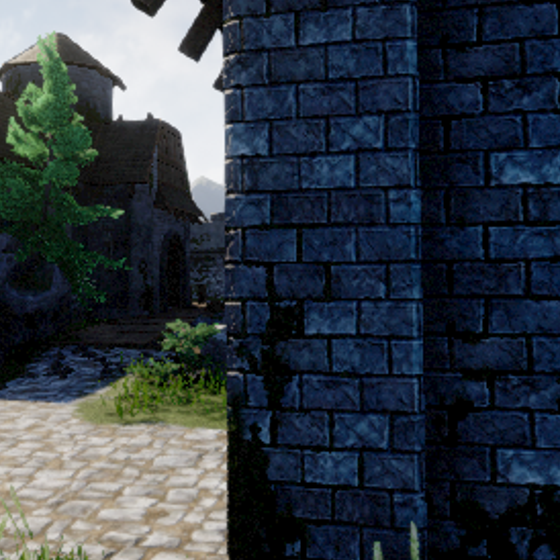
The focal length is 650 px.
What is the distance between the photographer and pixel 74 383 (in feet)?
42.0

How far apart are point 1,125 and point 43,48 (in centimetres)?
387

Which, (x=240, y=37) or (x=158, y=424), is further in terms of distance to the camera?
(x=158, y=424)

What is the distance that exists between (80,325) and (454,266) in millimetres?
22488

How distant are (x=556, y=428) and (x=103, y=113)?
1218 inches

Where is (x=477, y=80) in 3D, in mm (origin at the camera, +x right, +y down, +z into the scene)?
(1006, -1039, 3430)

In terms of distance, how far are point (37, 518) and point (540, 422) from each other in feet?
15.0

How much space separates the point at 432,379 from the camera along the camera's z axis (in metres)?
3.51

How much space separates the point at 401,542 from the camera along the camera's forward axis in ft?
11.0

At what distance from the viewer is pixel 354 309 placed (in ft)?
11.0

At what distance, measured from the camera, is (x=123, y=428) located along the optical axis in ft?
30.6

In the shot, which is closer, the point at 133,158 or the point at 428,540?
the point at 428,540

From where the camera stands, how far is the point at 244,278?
3420mm

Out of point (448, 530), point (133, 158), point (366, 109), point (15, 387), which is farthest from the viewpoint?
point (133, 158)

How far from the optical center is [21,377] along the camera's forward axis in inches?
573

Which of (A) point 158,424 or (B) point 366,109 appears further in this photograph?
(A) point 158,424

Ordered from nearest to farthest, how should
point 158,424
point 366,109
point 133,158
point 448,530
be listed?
1. point 366,109
2. point 448,530
3. point 158,424
4. point 133,158

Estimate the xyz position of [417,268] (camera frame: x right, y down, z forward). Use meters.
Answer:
(0.67, -0.07, 3.32)

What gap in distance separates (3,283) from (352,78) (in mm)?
15406

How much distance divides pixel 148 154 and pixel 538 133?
88.5ft

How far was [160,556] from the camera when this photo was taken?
522 cm

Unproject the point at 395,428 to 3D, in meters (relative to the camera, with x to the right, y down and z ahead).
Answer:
(0.55, 0.72, 3.34)

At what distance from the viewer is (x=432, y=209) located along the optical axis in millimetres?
3484
